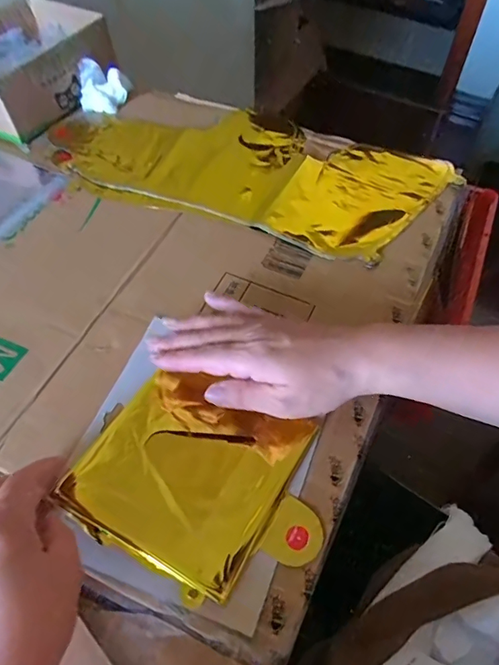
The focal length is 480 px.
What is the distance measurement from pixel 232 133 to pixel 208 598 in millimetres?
485

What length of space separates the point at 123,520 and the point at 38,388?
0.435ft

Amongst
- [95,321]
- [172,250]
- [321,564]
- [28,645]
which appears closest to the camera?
[28,645]

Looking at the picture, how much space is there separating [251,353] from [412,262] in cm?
23.1

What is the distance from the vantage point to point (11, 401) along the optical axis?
0.378 m

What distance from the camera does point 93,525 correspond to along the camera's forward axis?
1.041ft

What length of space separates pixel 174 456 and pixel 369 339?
161 millimetres

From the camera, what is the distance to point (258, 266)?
45.5 cm

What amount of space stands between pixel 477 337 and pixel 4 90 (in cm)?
53.5

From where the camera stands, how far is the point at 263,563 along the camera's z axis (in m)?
0.309

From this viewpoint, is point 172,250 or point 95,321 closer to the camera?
point 95,321

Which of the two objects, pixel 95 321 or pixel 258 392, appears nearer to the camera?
pixel 258 392

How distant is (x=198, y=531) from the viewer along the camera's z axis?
31.6 centimetres

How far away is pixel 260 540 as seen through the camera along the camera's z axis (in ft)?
1.037

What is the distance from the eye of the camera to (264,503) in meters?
0.329

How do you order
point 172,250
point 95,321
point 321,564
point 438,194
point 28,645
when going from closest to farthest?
point 28,645 < point 321,564 < point 95,321 < point 172,250 < point 438,194

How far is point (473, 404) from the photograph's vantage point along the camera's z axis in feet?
1.093

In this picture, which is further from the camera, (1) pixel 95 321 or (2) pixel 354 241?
(2) pixel 354 241

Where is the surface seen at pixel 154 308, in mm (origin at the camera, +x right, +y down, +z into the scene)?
(-83, -21, 425)

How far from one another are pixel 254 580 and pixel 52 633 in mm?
123

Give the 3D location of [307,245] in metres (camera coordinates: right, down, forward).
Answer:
(0.056, -0.084, 0.465)

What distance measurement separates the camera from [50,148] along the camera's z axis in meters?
0.563

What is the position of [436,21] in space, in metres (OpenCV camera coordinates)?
(0.777, -1.291, 2.033)
